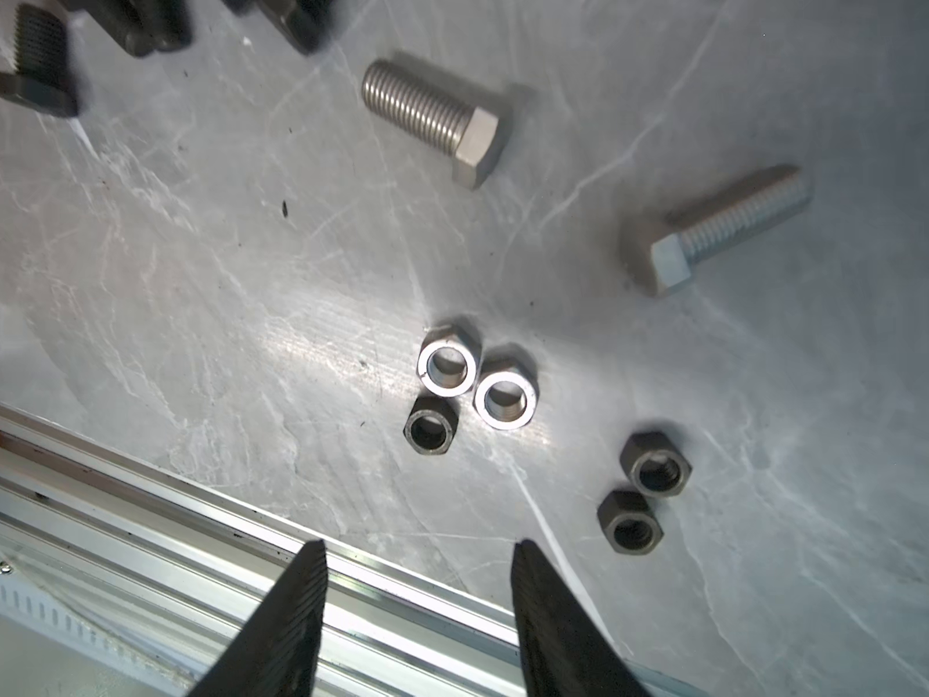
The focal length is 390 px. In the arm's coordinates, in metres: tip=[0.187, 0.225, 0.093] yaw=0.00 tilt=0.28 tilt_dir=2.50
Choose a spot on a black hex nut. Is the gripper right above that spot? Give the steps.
Black hex nut: pixel (433, 419)
Spot straight below the gripper: (454, 412)
Offset right in the picture ≈ -0.010 m
Offset up in the picture ≈ -0.007 m
Picture right, in the arm's axes = (cos(yaw), sin(yaw)) = (cos(0.00), sin(0.00)) = (1.000, 0.000)
Picture up, in the arm's axes = (-sin(yaw), cos(yaw)) = (0.000, 1.000)
Move = offset right · picture right + offset up · picture up = -0.010 · (1.000, 0.000) + (-0.007) · (0.000, 1.000) = (-0.010, -0.007) m
Goal = tip + move = (0.187, 0.225) + (-0.010, -0.007) = (0.177, 0.218) m
Length of the move = √((-0.010)² + (-0.007)²) = 0.012 m
Lined up (within 0.02 m)? 0.012 < 0.02, so yes
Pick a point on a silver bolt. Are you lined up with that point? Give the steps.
Silver bolt: pixel (456, 126)
Spot straight below the gripper: (454, 412)
Offset right in the picture ≈ -0.001 m
Offset up in the picture ≈ 0.099 m
Picture right, in the arm's axes = (cos(yaw), sin(yaw)) = (cos(0.00), sin(0.00)) = (1.000, 0.000)
Picture up, in the arm's axes = (-sin(yaw), cos(yaw)) = (0.000, 1.000)
Move = offset right · picture right + offset up · picture up = -0.001 · (1.000, 0.000) + 0.099 · (0.000, 1.000) = (-0.001, 0.099) m
Goal = tip + move = (0.187, 0.225) + (-0.001, 0.099) = (0.186, 0.324) m
Length of the move = √((-0.001)² + 0.099²) = 0.099 m
Lined up (within 0.02 m)? 0.099 ≥ 0.02, so no
